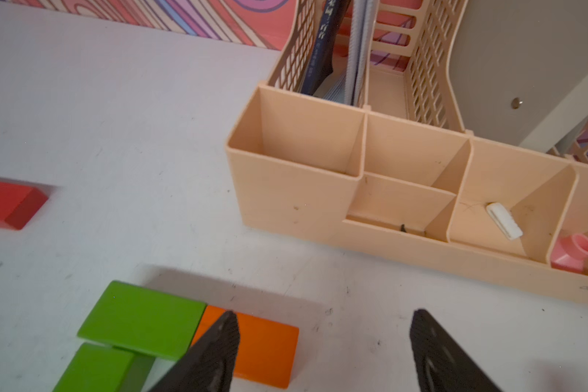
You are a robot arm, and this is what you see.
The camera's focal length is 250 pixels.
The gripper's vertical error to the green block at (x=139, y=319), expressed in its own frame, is 4.2 cm down.
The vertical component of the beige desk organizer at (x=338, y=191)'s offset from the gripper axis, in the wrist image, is 1.3 cm up.
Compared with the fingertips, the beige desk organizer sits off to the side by 0.5 cm to the right.
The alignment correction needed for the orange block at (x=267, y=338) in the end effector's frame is 3.8 cm to the left and 5.8 cm down.
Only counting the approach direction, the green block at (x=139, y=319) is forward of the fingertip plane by 3.1 cm.
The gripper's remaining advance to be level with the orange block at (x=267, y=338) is 3.2 cm.
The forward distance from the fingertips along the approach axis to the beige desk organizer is 7.5 cm.
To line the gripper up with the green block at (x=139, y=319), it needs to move 11.0 cm to the left.
